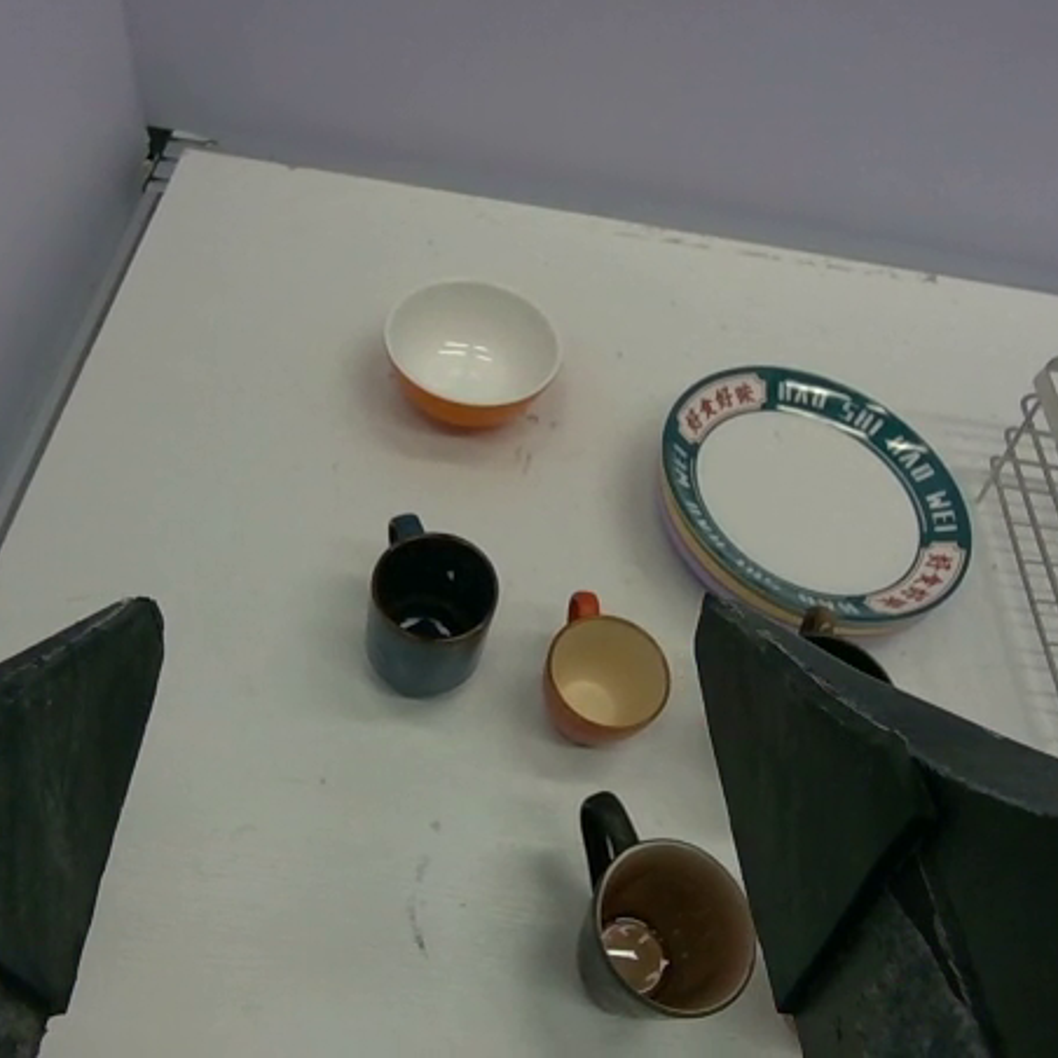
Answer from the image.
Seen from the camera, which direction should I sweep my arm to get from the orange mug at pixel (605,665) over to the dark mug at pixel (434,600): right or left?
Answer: left
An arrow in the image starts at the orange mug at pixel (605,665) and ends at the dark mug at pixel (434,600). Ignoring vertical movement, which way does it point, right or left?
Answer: left
